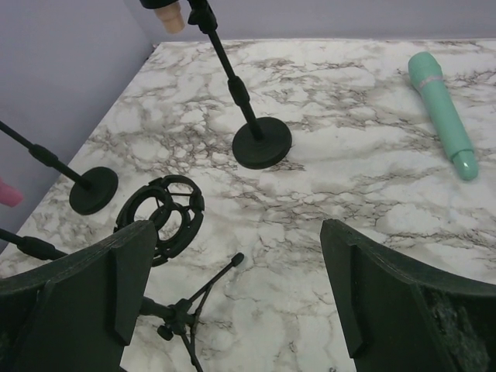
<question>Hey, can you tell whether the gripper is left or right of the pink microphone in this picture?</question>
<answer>right</answer>
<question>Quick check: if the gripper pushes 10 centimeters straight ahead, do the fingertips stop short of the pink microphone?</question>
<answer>yes</answer>
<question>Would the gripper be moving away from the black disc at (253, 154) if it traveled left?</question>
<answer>yes</answer>
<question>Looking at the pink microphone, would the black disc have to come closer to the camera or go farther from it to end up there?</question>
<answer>closer</answer>
